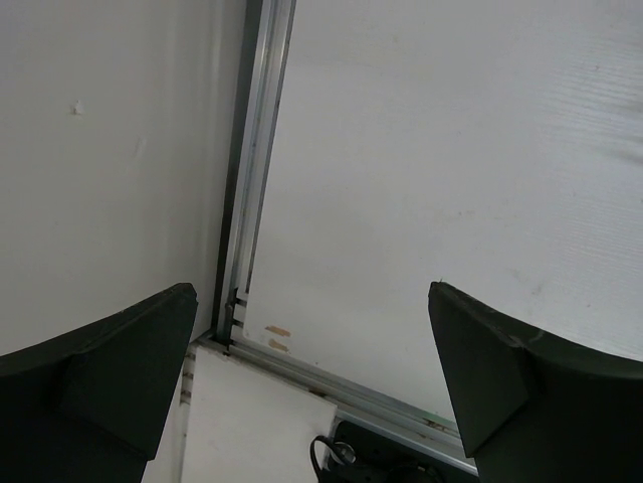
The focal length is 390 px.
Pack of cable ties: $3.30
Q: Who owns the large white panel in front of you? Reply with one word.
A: Unknown
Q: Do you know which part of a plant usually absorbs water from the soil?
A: The roots usually absorb water from the soil.
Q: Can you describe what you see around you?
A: I see a large, mostly bare white surface edged by grey metal rails, with more white panels to the left and below. Two dark gripper fingers reach in from the lower corners. Between them, near the bottom, is something black with a dark cable.
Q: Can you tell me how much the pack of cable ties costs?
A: The pack of cable ties costs $3.30.
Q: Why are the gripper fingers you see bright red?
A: The gripper fingers aren't bright red; they are a dark, nearly black colour.
Q: What's the camera-distance offset of the grey aluminium rail @ column 256, row 151 beyond the point @ column 100, row 151 (m)?
A: approximately 0.112 meters
